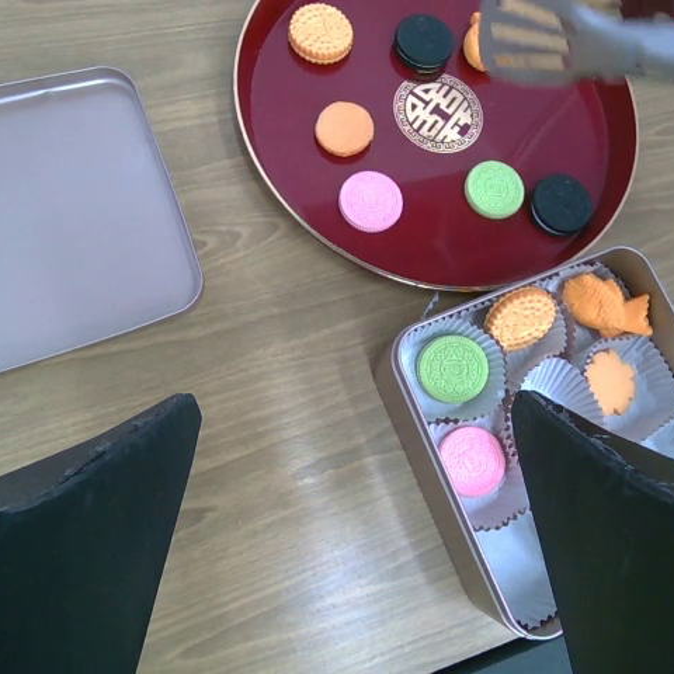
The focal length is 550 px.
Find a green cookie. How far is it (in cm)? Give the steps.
Position in the image: (493, 186)
Opposite edges: (465, 189), (523, 189)
Apparent size = 523 - 465 = 58 px
Actual size: about 4.4 cm
Distance from the camera = focal length * actual size / apparent size = 550 * 4.4 / 58 = 41.7 cm
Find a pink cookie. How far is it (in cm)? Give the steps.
Position in the image: (369, 195)
Opposite edges: (339, 202), (402, 202)
Apparent size = 402 - 339 = 63 px
Actual size: about 4.4 cm
Distance from the camera = focal length * actual size / apparent size = 550 * 4.4 / 63 = 38.4 cm
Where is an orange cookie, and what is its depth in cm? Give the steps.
Position in the image: (322, 34)
Opposite edges: (288, 33), (353, 33)
Apparent size = 353 - 288 = 65 px
Actual size: about 4.7 cm
Distance from the camera = focal length * actual size / apparent size = 550 * 4.7 / 65 = 39.8 cm
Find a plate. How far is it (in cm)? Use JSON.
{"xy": [437, 127], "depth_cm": 40.7}
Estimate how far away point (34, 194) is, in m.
0.348
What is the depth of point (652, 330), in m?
0.360
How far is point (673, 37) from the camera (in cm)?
22.0
